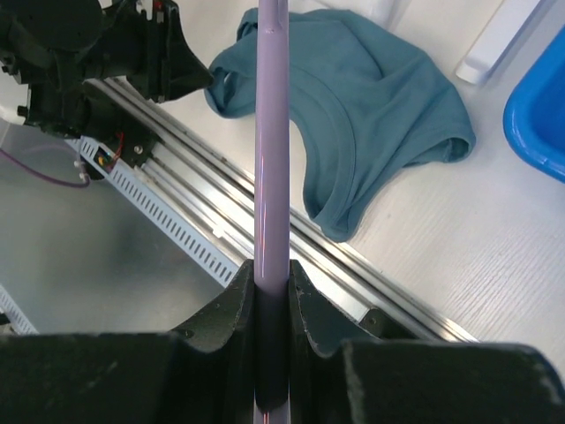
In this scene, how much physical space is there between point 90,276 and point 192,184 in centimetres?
27.2

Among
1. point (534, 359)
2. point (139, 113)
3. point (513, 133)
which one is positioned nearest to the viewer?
point (534, 359)

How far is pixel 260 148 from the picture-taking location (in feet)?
0.387

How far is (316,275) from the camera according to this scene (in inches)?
17.77

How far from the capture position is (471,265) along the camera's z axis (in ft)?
1.251

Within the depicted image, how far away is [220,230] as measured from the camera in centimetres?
50.8

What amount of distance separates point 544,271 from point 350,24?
0.342m

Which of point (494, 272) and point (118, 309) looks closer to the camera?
point (494, 272)

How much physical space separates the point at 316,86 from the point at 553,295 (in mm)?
336

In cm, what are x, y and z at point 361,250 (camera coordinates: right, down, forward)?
(9.8, 4.4, 42.9)

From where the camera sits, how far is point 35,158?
67.5 cm

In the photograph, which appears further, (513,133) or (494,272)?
(494,272)

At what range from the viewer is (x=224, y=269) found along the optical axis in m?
0.503

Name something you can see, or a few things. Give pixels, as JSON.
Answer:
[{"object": "hanger", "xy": [269, 132]}]

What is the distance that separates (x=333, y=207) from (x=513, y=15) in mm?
268

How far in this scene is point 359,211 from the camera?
418mm

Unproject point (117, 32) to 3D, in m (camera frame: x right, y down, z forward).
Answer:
(-0.150, -0.166, 0.312)

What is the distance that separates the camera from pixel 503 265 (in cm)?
36.9
